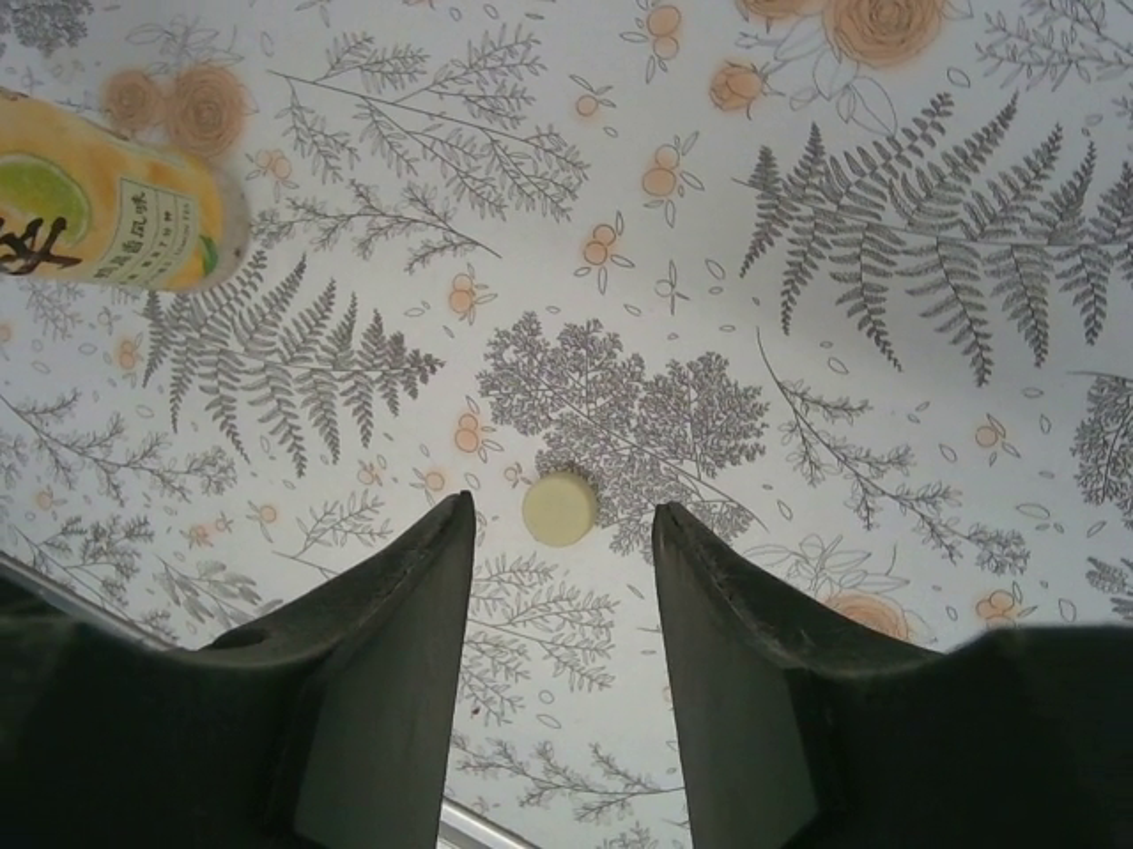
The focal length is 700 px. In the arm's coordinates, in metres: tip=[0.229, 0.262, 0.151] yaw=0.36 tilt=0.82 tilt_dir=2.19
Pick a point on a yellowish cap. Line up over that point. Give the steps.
Yellowish cap: pixel (560, 504)
Where the gripper would land: (655, 443)
Error right in the image ≈ -0.036 m
Error up in the image ≈ -0.025 m
Image right, in the arm's axes = (cos(yaw), sin(yaw)) = (cos(0.36), sin(0.36)) = (0.936, 0.352)
Image up, in the arm's axes = (-sin(yaw), cos(yaw)) = (-0.352, 0.936)
Move = error right * image right + error up * image up = -0.036 * (0.936, 0.352) + (-0.025) * (-0.352, 0.936) = (-0.025, -0.036) m
New position = tip + move = (0.229, 0.262) + (-0.025, -0.036) = (0.204, 0.226) m
Length of the move = sqrt((-0.025)^2 + (-0.036)^2) = 0.044 m
Lined up to begin with (within 0.02 m)? 0.044 >= 0.02, so no
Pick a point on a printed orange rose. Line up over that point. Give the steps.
Printed orange rose: pixel (878, 34)
Where the gripper would land: (655, 443)
Error right in the image ≈ 0.080 m
Error up in the image ≈ 0.153 m
Image right, in the arm's axes = (cos(yaw), sin(yaw)) = (cos(0.36), sin(0.36)) = (0.936, 0.352)
Image up, in the arm's axes = (-sin(yaw), cos(yaw)) = (-0.352, 0.936)
Move = error right * image right + error up * image up = 0.080 * (0.936, 0.352) + 0.153 * (-0.352, 0.936) = (0.021, 0.171) m
New position = tip + move = (0.229, 0.262) + (0.021, 0.171) = (0.250, 0.433) m
Length of the move = sqrt(0.021^2 + 0.171^2) = 0.172 m
Lined up to begin with (within 0.02 m)? 0.172 >= 0.02, so no
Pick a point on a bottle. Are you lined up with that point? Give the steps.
Bottle: pixel (100, 207)
Where the gripper would land: (655, 443)
Error right in the image ≈ -0.185 m
Error up in the image ≈ 0.086 m
Image right, in the arm's axes = (cos(yaw), sin(yaw)) = (cos(0.36), sin(0.36)) = (0.936, 0.352)
Image up, in the arm's axes = (-sin(yaw), cos(yaw)) = (-0.352, 0.936)
Move = error right * image right + error up * image up = -0.185 * (0.936, 0.352) + 0.086 * (-0.352, 0.936) = (-0.203, 0.015) m
New position = tip + move = (0.229, 0.262) + (-0.203, 0.015) = (0.026, 0.277) m
Length of the move = sqrt((-0.203)^2 + 0.015^2) = 0.204 m
Lined up (within 0.02 m)? 0.204 >= 0.02, so no
